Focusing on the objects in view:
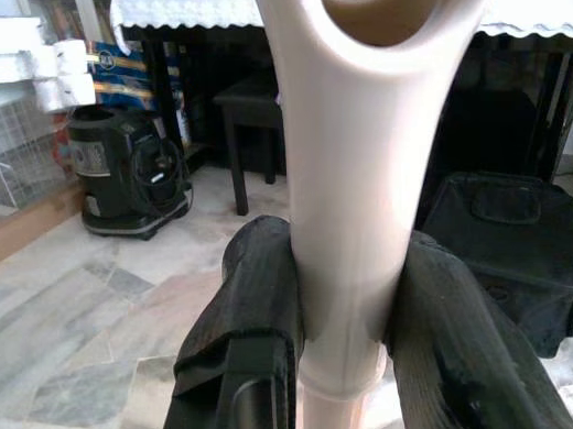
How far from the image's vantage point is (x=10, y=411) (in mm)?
951

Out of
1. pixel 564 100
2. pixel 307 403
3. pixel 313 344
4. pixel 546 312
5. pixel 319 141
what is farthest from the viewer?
pixel 564 100

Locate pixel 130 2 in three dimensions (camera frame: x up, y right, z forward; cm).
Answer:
(63.8, -46.7, 135.1)

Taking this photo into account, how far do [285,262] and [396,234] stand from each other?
0.021 metres

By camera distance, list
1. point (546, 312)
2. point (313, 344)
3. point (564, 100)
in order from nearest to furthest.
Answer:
point (313, 344)
point (546, 312)
point (564, 100)

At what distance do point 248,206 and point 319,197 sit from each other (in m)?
1.534

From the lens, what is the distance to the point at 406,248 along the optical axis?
0.258ft

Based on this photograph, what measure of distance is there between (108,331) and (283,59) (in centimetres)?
118.9

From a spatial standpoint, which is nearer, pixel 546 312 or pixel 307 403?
pixel 307 403

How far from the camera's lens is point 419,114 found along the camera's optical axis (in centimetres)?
6.0

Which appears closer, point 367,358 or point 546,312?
point 367,358

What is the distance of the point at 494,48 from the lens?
1051mm

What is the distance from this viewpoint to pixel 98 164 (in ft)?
4.476

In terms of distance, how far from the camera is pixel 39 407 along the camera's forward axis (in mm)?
955

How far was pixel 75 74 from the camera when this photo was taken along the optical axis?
1347mm

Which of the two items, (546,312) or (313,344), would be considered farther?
(546,312)

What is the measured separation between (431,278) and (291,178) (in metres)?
0.030

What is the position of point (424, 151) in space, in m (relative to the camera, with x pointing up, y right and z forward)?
(0.010, 0.021, 0.066)

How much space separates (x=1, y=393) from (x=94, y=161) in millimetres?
669

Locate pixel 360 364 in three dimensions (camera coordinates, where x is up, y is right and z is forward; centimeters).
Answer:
(-3.3, 1.6, 9.5)

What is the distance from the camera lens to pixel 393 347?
0.087 metres

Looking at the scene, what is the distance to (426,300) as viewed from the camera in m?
0.073
